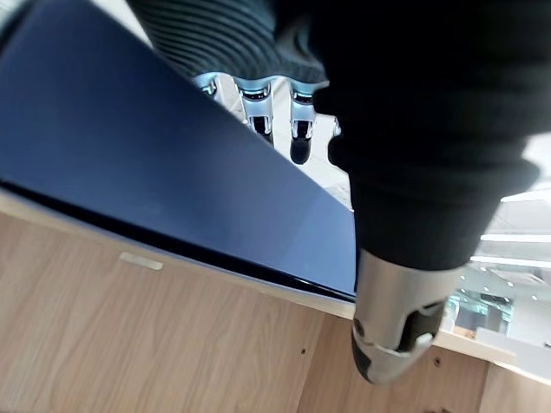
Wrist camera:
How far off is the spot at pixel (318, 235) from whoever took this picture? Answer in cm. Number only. 11.8
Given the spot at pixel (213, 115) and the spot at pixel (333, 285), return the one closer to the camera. spot at pixel (213, 115)
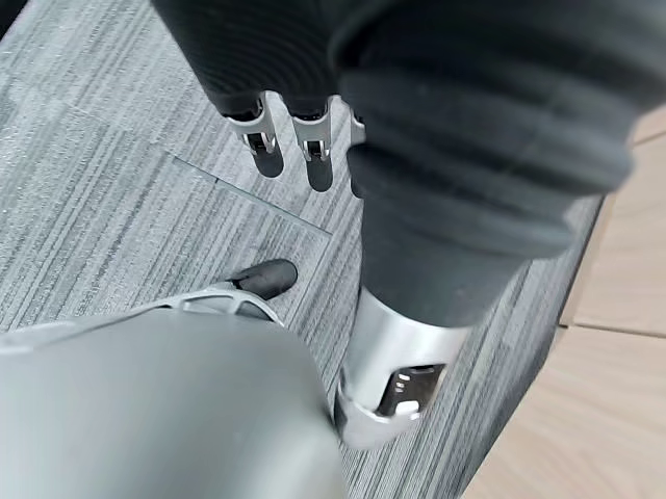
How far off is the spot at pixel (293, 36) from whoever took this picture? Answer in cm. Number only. 6.8
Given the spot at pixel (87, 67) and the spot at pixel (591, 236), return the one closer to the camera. spot at pixel (87, 67)
